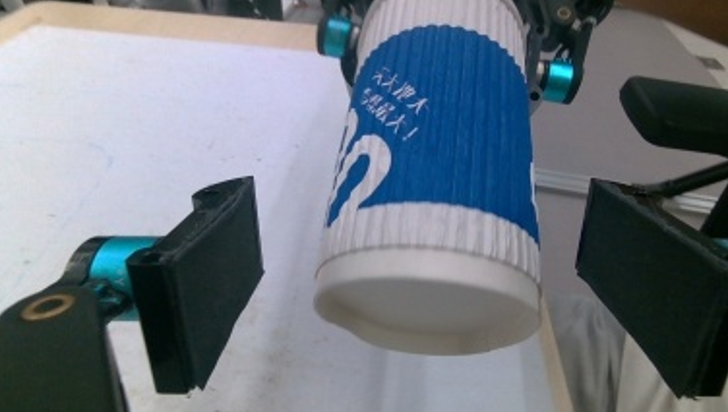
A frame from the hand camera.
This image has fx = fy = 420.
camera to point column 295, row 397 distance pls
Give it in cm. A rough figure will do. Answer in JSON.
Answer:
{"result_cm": 21}
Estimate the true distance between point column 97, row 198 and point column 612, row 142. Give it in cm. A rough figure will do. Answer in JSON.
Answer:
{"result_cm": 158}
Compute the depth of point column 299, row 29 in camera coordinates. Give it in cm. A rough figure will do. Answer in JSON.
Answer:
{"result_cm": 53}
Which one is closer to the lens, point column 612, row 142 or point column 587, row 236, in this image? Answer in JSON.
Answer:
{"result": "point column 587, row 236"}
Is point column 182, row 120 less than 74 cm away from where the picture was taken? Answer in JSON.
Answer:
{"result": true}
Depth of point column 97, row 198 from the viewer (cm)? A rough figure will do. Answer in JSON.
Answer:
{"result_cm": 30}
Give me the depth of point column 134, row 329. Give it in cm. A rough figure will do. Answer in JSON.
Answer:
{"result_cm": 23}
